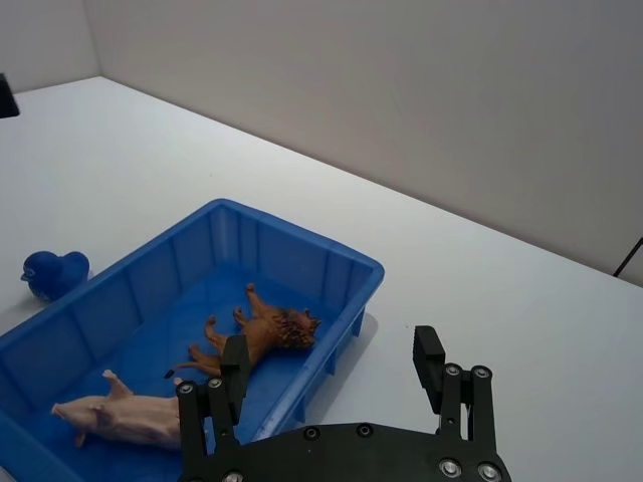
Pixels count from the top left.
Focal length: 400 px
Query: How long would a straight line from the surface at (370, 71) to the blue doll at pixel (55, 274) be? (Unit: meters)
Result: Approximately 0.424 m
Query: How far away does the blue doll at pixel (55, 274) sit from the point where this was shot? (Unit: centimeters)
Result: Approximately 34.6 cm
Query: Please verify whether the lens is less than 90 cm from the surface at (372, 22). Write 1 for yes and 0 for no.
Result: 1
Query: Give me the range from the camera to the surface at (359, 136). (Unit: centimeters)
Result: Approximately 56.9 cm
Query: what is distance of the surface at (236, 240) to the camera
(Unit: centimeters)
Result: Approximately 39.3 cm
